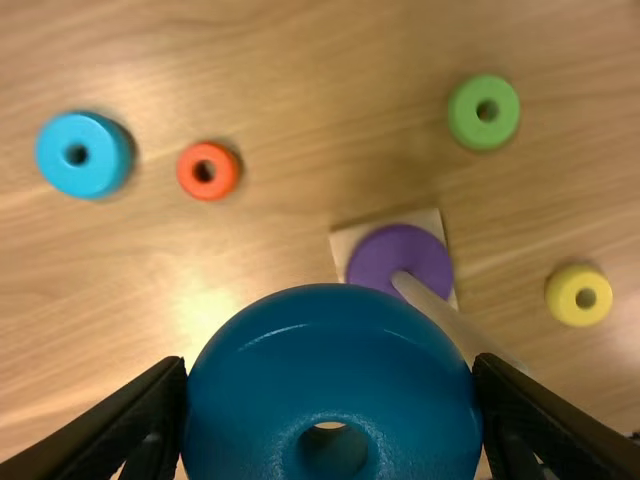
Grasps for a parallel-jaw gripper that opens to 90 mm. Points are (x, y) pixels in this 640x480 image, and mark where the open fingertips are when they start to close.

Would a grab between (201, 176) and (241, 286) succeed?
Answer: No

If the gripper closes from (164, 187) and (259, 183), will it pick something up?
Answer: Yes

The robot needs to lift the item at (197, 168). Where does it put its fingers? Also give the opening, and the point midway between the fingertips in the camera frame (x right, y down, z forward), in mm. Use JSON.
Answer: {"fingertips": [[205, 214], [216, 130]], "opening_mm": 63, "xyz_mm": [-84, -49, 292]}

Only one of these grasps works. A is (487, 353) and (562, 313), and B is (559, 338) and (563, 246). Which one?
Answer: B

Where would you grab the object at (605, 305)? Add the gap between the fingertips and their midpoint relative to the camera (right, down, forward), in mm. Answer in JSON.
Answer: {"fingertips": [[553, 331], [589, 253]], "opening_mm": 70, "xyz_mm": [202, 45, 317]}

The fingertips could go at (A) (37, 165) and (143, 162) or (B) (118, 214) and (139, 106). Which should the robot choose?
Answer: A

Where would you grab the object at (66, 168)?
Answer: [[86, 210], [94, 100]]

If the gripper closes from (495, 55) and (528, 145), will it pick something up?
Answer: No

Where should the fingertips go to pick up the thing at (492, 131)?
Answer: [[460, 69], [493, 160]]

